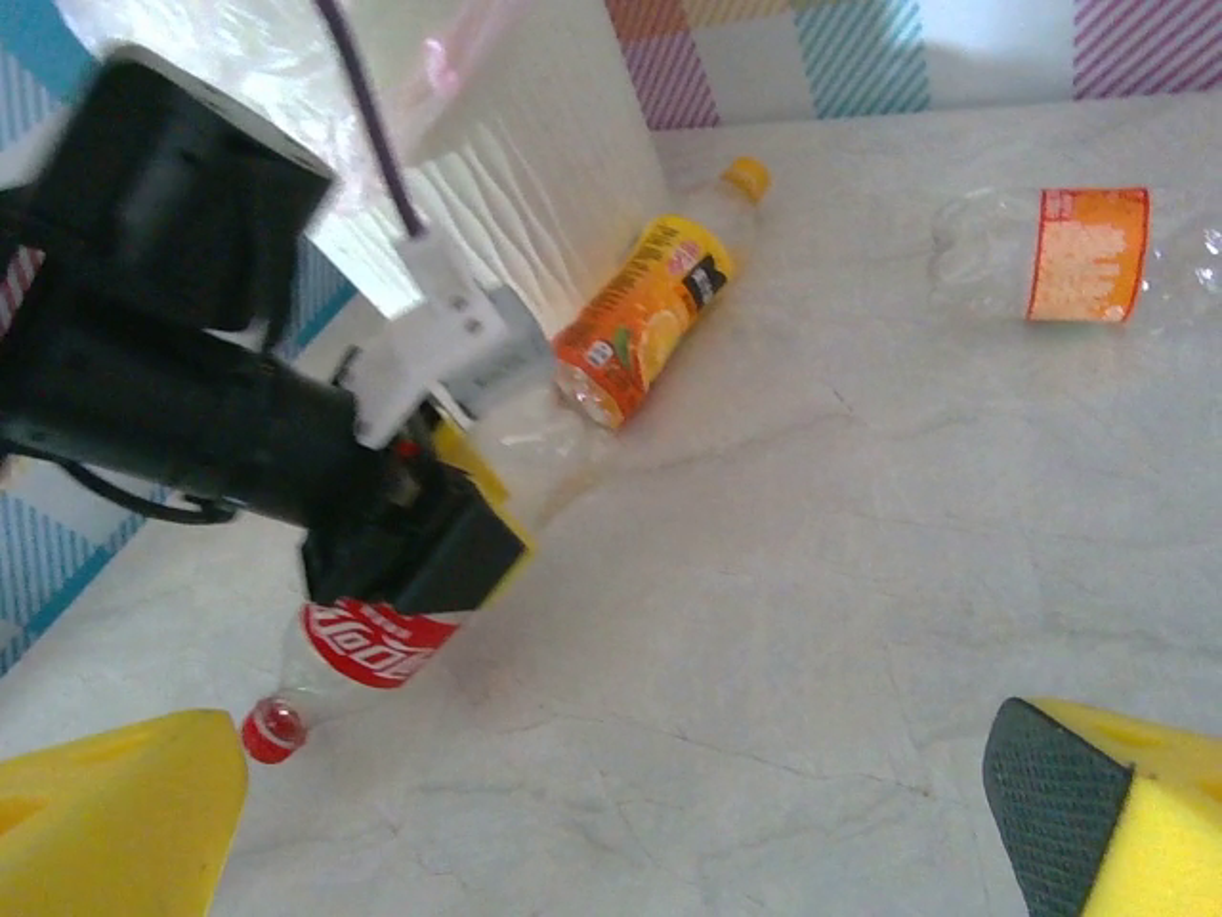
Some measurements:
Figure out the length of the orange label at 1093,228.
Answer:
I make the orange label at 1093,228 about 57 mm.
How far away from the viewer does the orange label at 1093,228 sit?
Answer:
Estimated at 323 mm.
